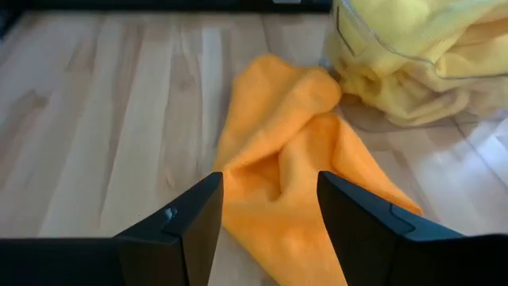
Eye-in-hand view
nearer jaws the yellow towel at column 406, row 46 vs the soft orange microfiber towel at column 288, row 140:
The soft orange microfiber towel
